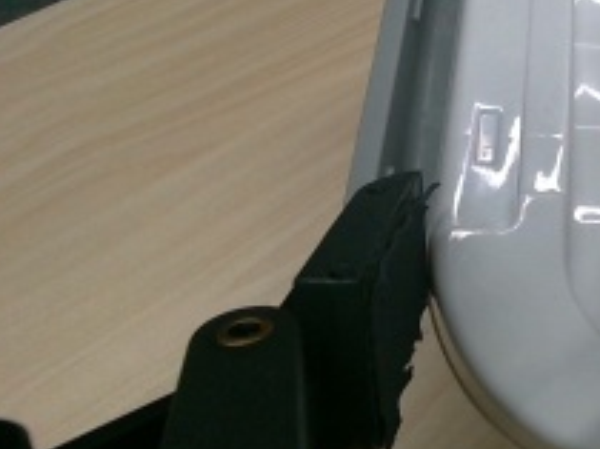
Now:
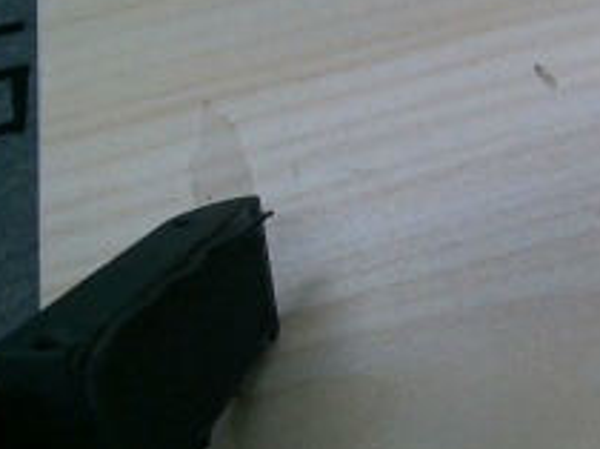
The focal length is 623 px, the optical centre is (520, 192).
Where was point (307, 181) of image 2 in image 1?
out of view
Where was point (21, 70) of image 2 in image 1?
out of view
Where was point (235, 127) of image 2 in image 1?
out of view
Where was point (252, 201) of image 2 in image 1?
on the gripper
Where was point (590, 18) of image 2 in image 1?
out of view
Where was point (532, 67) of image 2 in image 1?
out of view
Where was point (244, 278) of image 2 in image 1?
on the gripper
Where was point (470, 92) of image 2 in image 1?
out of view
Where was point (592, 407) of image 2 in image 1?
out of view
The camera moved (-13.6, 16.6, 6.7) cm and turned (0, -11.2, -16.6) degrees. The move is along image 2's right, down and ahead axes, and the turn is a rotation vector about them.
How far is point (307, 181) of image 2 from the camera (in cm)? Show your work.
Same point in image 1: out of view, so can't triangulate
Depth ≈ 10.9 cm
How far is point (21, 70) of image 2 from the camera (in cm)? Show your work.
Same point in image 1: out of view, so can't triangulate
Depth ≈ 90.3 cm
